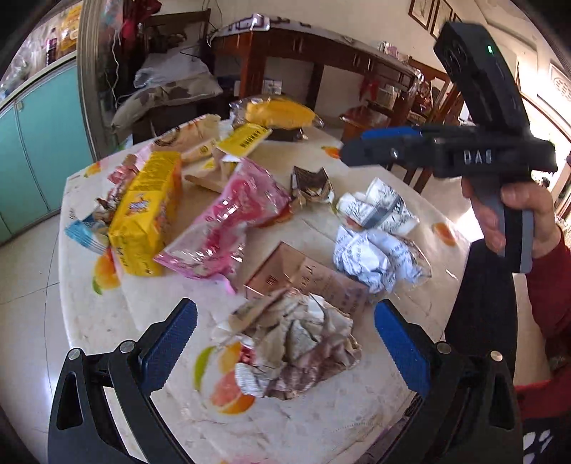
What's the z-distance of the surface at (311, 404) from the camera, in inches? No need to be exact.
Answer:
approximately 5 inches
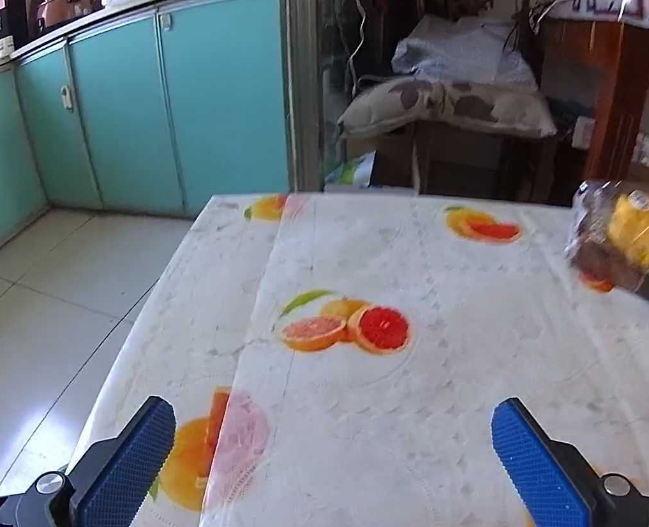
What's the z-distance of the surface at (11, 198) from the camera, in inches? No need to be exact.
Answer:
approximately 50 inches
